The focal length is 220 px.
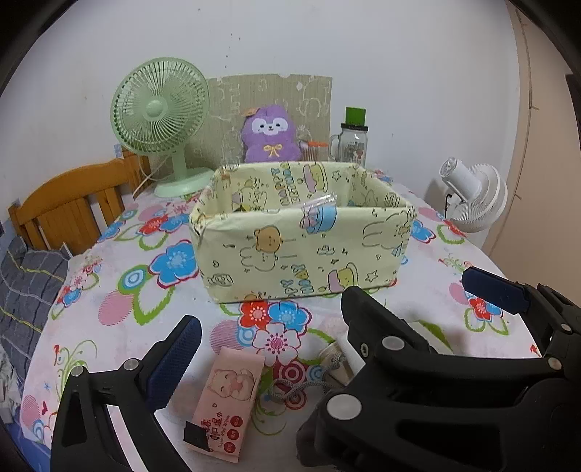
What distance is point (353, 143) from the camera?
1.631 feet

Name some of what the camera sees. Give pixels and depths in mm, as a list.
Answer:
- pink wipes pack (227, 399): 131 mm

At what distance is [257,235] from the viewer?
6.42 inches

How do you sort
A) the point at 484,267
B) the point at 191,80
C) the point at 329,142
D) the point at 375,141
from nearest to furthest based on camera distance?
the point at 484,267
the point at 191,80
the point at 329,142
the point at 375,141

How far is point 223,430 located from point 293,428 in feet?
0.163

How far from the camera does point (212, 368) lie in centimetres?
15.2

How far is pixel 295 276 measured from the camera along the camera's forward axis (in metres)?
0.198

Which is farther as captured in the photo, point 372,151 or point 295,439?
point 372,151

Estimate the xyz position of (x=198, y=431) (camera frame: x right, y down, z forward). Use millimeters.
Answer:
(-66, 124, 109)

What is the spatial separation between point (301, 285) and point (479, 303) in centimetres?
23.2

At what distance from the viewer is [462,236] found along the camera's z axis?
33.3 cm

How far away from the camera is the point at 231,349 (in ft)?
0.553

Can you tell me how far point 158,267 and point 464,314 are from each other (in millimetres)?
384

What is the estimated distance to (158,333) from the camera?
0.180m

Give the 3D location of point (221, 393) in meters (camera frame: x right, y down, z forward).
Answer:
(-0.052, 0.102, 0.135)

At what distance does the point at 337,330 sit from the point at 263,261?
0.301ft

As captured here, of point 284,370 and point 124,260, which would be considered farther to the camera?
point 124,260

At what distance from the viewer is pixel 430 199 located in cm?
79.5
